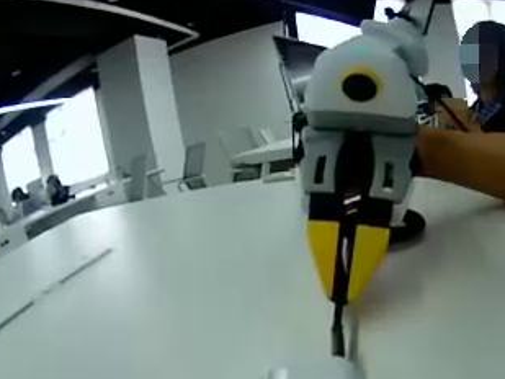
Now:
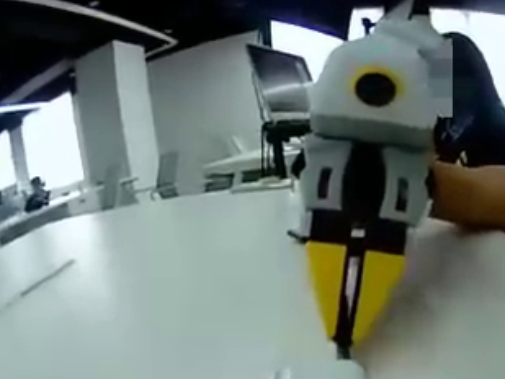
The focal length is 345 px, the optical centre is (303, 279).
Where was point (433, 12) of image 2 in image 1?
[455, 0]
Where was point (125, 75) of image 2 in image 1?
[147, 69]
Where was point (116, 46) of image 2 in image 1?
[138, 41]
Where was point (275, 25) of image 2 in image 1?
[300, 16]
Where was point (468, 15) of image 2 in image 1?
[489, 3]
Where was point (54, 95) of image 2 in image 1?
[77, 91]
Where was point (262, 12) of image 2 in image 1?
[286, 3]
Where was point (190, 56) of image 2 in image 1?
[214, 48]
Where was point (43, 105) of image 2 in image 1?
[65, 101]
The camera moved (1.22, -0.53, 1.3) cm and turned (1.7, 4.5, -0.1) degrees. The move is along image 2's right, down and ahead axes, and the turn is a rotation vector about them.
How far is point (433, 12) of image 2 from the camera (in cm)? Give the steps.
Same point in image 1: (455, 0)
Lens distortion: too large to triangulate
Depth by eye ~ 331.7 cm
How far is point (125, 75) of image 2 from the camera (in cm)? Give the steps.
Same point in image 1: (147, 69)
Lens distortion: too large to triangulate
Depth by eye ~ 337.3 cm
